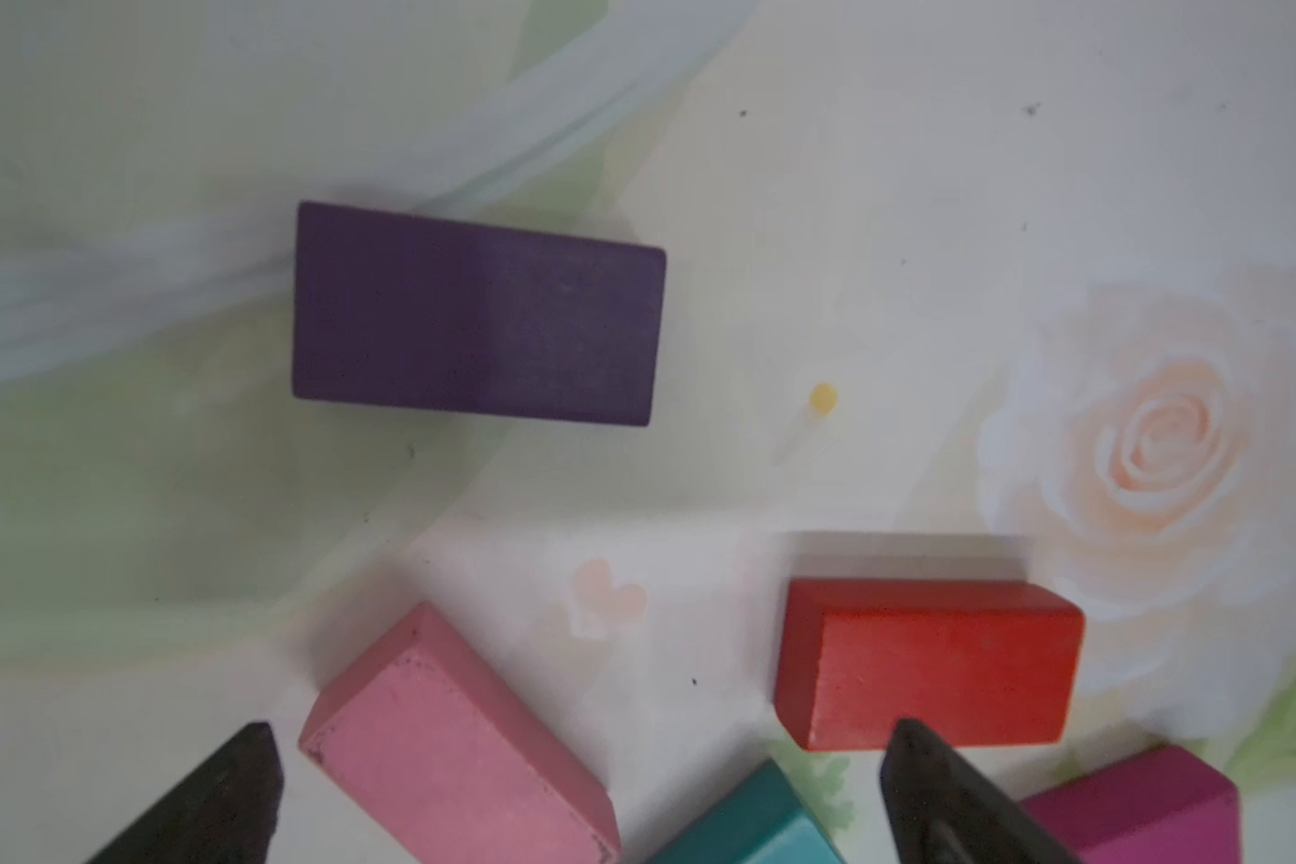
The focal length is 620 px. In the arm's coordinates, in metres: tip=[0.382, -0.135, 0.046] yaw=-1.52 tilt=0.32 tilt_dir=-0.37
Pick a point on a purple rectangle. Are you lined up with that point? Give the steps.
Purple rectangle: at (476, 313)
Spot straight below the gripper: (567, 641)
Offset right in the image ≈ -0.016 m
Offset up in the image ≈ 0.064 m
Image right, in the arm's axes = (cos(yaw), sin(yaw)) = (cos(-1.52), sin(-1.52)) = (0.051, -0.999)
Image up, in the arm's axes = (-sin(yaw), cos(yaw)) = (0.999, 0.051)
Move = offset right · image right + offset up · image up = -0.016 · (0.051, -0.999) + 0.064 · (0.999, 0.051) = (0.063, 0.019) m
Target = tip + move = (0.382, -0.135) + (0.063, 0.019) = (0.445, -0.116) m
Distance to move = √(0.063² + 0.019²) = 0.066 m
Lined up (within 0.02 m)? 0.066 ≥ 0.02, so no
